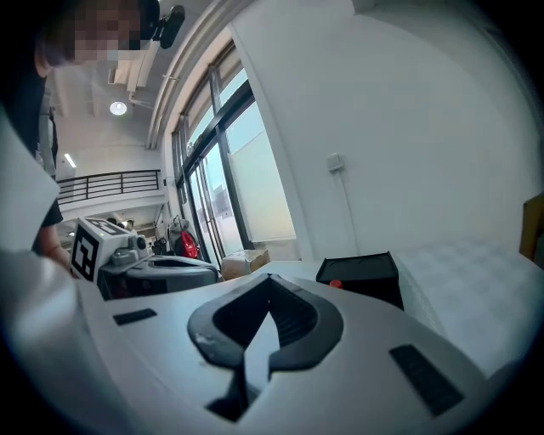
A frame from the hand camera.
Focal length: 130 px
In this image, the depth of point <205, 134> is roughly 1.8 m.
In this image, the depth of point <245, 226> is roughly 1.7 m.
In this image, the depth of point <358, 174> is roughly 0.6 m.
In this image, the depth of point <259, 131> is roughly 1.3 m.
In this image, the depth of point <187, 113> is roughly 2.7 m.
